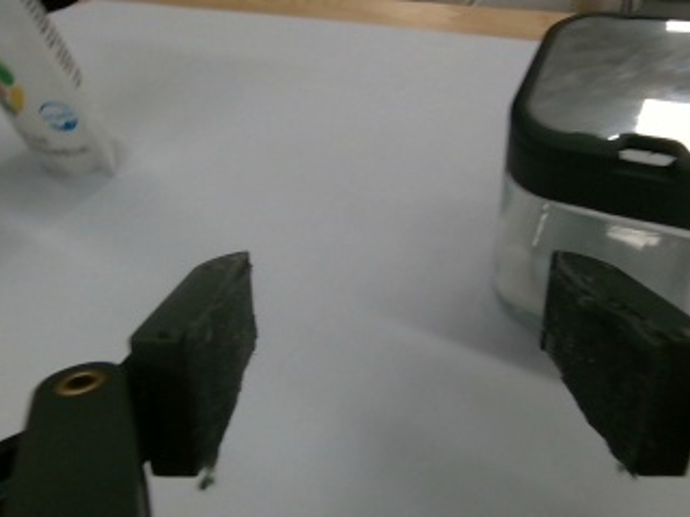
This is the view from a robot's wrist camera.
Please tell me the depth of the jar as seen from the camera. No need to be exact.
about 4 inches
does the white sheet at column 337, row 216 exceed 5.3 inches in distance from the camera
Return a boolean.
true
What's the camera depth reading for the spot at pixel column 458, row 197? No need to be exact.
about 9 inches
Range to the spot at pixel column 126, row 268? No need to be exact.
about 9 inches
